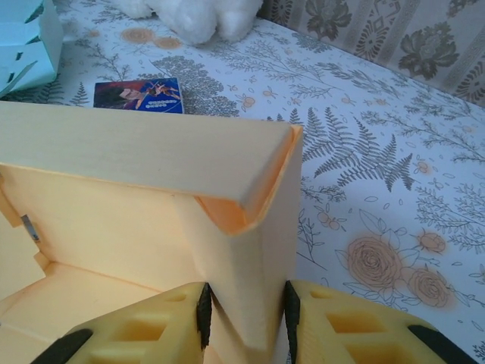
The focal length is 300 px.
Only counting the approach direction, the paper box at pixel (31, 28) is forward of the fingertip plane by 12.5 inches.
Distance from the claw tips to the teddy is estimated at 11.8 inches.
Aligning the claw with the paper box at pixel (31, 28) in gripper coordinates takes 9.8 inches to the left and 3.5 inches up.
